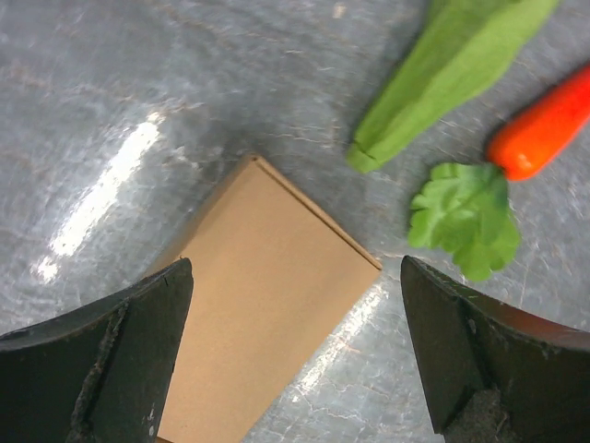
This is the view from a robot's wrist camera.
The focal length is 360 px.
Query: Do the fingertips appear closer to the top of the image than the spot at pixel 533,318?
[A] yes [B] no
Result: A
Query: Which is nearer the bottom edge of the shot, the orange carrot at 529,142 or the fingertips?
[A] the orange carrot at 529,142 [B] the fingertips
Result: B
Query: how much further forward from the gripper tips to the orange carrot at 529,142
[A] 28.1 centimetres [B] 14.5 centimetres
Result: B
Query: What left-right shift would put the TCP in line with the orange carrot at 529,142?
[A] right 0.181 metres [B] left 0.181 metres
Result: A
